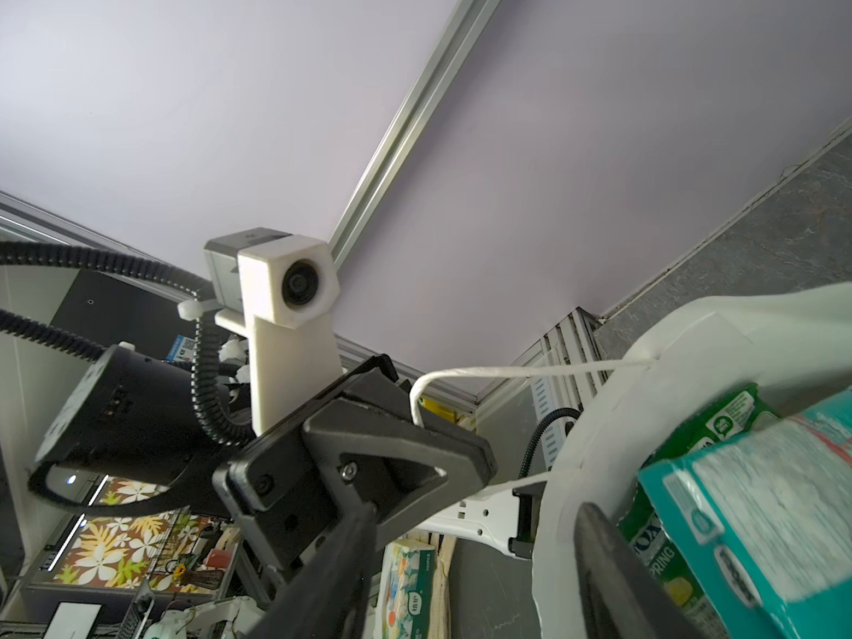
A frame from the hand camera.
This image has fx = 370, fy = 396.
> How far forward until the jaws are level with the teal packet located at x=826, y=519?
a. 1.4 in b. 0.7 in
a
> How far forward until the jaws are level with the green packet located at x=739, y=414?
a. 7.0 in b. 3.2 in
b
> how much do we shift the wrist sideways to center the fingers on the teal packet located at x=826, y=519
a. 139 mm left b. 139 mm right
b
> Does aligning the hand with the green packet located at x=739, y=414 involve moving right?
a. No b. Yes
b
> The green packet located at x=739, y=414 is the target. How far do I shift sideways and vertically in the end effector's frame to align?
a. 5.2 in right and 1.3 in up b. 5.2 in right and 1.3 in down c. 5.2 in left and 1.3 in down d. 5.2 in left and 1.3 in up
b
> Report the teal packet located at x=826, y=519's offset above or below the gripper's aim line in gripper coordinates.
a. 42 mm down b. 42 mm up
a
